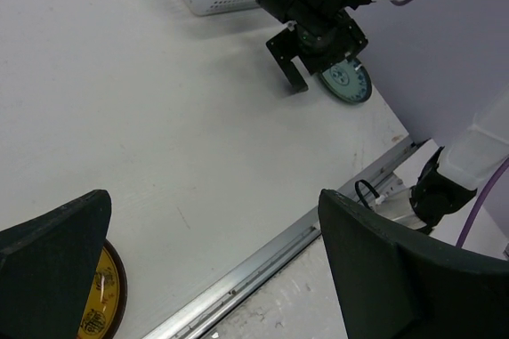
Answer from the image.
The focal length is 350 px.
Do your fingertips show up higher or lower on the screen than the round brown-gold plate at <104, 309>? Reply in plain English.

In the image, the fingertips appear higher than the round brown-gold plate at <104, 309>.

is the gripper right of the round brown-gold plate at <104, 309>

yes

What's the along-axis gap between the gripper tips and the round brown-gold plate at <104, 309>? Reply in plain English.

The remaining forward travel before the fingers are even with the round brown-gold plate at <104, 309> is 0.022 m.

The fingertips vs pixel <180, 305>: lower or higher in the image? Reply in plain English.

The fingertips are higher in the image.

